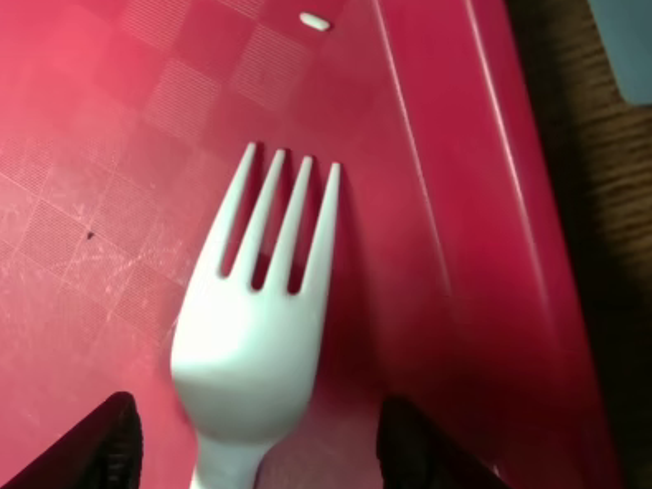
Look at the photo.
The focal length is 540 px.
Q1. how far between the surface at (159,369) and the white plastic fork near (256,306)
[m]
A1. 0.03

Q2. I want to know how far the surface at (525,407) is from the surface at (383,65). [m]
A2. 0.06

Q3. Is it more than 0.05 metres from the camera to the white plastic fork near (256,306)?
A3. Yep

Q4. Which is the more faraway one, the surface at (42,471) or the surface at (525,407)?
A4. surface at (525,407)

Q5. What's the camera's distance to the surface at (281,129)? [m]
A5. 0.10

Q6. Find the distance between the surface at (241,218) and the camera. [m]
A6. 0.10

